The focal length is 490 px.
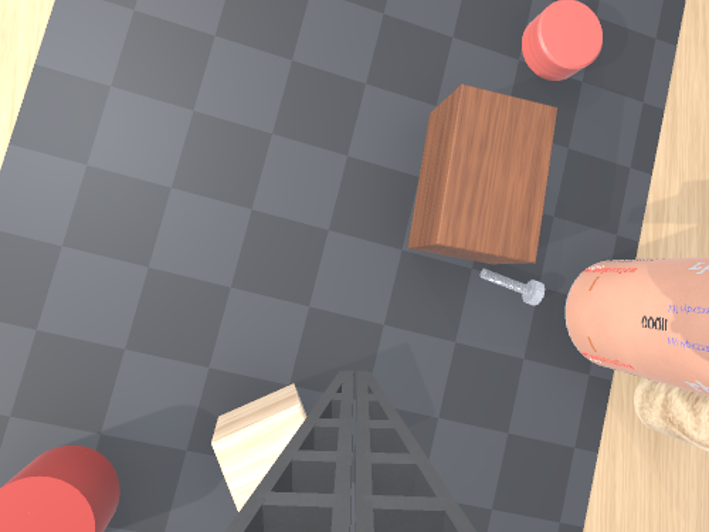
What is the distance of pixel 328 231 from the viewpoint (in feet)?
0.914

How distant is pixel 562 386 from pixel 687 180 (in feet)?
0.524

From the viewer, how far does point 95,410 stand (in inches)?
10.01

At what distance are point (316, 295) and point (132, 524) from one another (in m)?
0.152

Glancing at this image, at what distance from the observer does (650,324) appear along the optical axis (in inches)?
9.37

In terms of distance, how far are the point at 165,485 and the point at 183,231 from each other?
0.135 metres

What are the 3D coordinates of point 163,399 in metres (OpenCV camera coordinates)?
(-0.102, 0.071, 0.261)

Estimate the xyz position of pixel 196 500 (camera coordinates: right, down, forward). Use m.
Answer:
(-0.085, 0.124, 0.264)

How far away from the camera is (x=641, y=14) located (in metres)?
0.320

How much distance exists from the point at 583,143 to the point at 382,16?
0.149 metres

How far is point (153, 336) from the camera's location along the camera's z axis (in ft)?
0.853

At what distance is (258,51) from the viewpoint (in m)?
0.272

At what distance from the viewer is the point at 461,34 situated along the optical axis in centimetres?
29.5

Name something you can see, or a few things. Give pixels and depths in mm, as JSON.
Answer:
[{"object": "cube", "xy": [255, 439], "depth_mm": 228}, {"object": "cylinder", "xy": [46, 518], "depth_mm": 215}, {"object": "block", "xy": [484, 178], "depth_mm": 245}, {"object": "can", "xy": [692, 325], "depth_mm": 215}, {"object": "bolt", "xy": [526, 291], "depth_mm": 292}]

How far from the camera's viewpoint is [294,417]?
0.758ft
